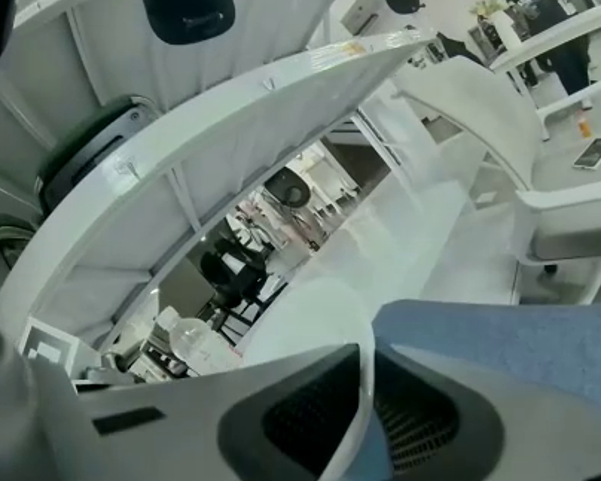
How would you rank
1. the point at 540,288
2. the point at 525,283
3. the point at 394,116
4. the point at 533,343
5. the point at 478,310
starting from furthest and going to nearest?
the point at 394,116
the point at 525,283
the point at 540,288
the point at 478,310
the point at 533,343

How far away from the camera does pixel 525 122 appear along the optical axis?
0.366m

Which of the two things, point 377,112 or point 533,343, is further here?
point 377,112

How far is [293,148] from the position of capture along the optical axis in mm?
940

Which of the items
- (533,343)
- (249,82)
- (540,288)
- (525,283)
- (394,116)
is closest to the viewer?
(533,343)

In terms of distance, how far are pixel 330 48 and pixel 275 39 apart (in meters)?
0.716

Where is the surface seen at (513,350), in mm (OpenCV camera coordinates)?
(163, 94, 116)

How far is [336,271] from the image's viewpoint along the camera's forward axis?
0.599m

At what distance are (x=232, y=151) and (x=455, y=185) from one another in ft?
1.703

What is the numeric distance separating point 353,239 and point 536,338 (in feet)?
2.010

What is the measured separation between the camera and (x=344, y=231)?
875 millimetres

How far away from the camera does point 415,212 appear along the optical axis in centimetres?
50.2

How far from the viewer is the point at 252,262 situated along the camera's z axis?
169.0cm

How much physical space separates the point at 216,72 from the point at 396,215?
88.8cm

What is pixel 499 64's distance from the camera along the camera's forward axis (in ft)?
2.212

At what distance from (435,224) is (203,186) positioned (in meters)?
0.522

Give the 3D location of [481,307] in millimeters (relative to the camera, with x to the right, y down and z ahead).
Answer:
(175, 71, 170)

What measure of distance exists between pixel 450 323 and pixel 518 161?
0.383 m

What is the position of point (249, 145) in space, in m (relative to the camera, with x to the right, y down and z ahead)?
(-0.126, -0.218, 0.516)

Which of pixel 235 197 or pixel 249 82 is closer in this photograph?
pixel 249 82

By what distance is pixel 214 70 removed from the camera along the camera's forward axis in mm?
776

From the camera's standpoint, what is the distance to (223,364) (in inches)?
11.88

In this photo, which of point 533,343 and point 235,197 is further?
point 235,197
